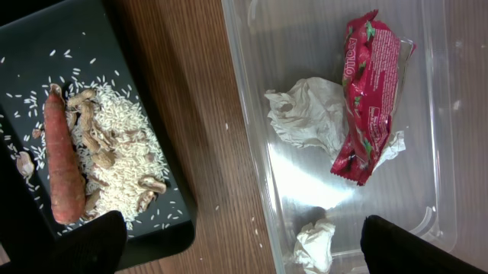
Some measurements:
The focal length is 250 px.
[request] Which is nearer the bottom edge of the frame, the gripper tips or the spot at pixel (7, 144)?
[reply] The gripper tips.
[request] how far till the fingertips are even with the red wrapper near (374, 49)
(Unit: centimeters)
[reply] 13 cm.
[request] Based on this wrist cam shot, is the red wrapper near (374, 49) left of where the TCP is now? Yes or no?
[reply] No.
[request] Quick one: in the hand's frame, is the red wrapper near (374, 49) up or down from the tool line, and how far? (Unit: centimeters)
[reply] Up 5 cm.
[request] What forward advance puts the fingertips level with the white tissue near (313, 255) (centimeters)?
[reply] 9 cm.
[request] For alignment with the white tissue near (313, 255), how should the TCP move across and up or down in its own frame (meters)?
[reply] Right 0.07 m, down 0.14 m.
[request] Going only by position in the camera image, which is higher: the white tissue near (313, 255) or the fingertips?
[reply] The fingertips.
